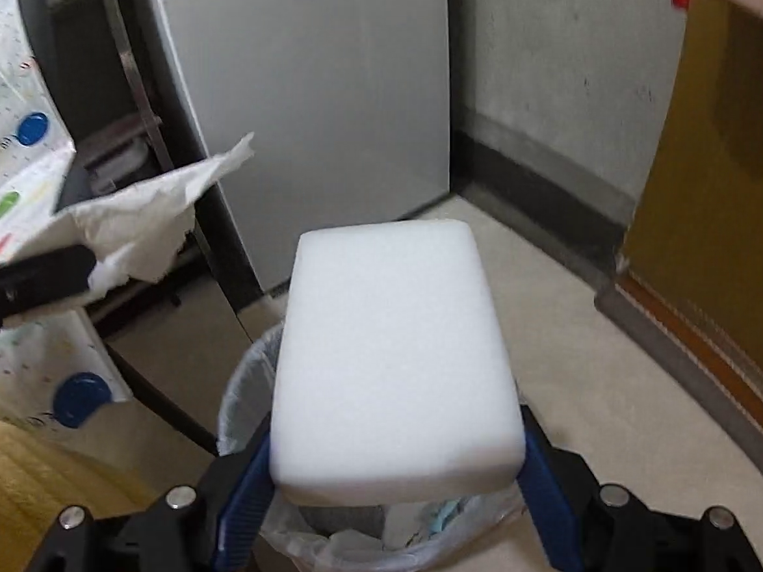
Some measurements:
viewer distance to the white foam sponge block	11.5 centimetres
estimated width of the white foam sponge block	6.8 centimetres
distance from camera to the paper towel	11.9 centimetres
